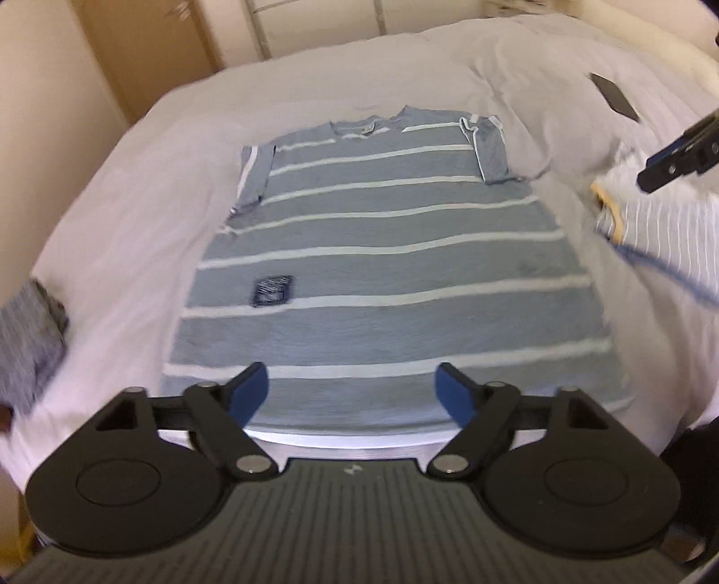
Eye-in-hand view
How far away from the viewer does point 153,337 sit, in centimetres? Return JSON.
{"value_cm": 38.0}
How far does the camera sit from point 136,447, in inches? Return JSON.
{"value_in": 2.2}
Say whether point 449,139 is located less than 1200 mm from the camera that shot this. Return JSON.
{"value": true}
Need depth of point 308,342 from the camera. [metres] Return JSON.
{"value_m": 0.335}
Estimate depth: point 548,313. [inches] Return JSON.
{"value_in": 11.8}
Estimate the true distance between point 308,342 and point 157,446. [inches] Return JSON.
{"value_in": 10.9}
